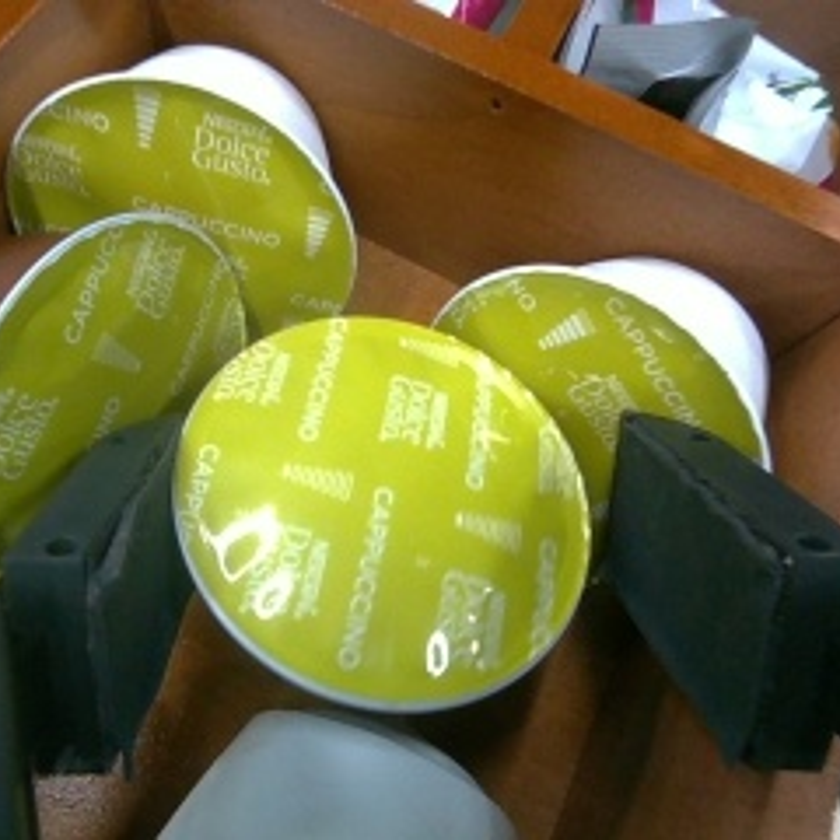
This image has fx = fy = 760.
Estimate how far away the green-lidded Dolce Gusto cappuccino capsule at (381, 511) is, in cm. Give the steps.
Physical span ≈ 4.2 cm
Opposite edges: (381, 320), (381, 708)
Apparent span = 708 - 320 = 388 px
Depth = focal length * physical span / apparent span = 760 * 4.2 / 388 = 8.2 cm
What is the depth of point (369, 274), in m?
0.147
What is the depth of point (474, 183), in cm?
12.3
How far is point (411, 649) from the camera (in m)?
0.074
